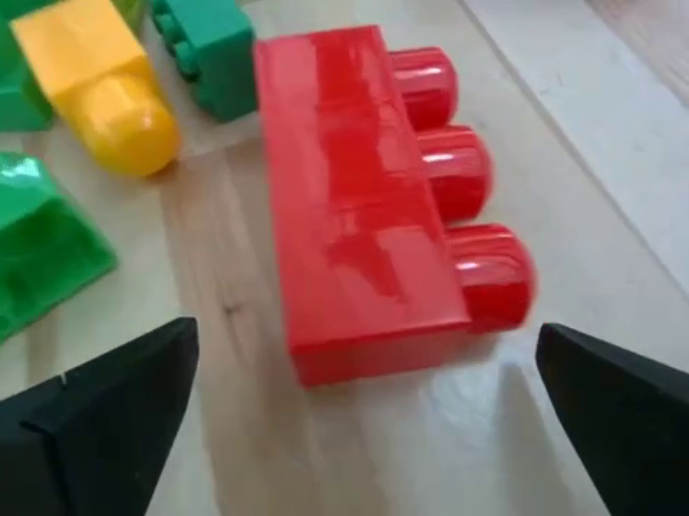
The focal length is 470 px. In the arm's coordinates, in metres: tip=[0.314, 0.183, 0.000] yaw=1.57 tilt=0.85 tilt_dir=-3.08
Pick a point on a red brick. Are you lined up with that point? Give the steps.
Red brick: at (361, 201)
Where the gripper would land if it went straight down: (369, 338)
Gap right in the picture ~ -0.001 m
Gap up in the picture ~ 0.026 m
Picture right, in the arm's axes = (cos(yaw), sin(yaw)) = (cos(1.57), sin(1.57)) = (0.001, 1.000)
Picture up, in the arm's axes = (-sin(yaw), cos(yaw)) = (-1.000, 0.001)
Move = gap right * picture right + gap up * picture up = -0.001 * (0.001, 1.000) + 0.026 * (-1.000, 0.001) = (-0.026, -0.001) m
Goal = tip + move = (0.314, 0.183) + (-0.026, -0.001) = (0.288, 0.182) m
Distance to move = sqrt((-0.026)**2 + (-0.001)**2) = 0.026 m
Lined up (within 0.02 m)? 0.026 >= 0.02, so no
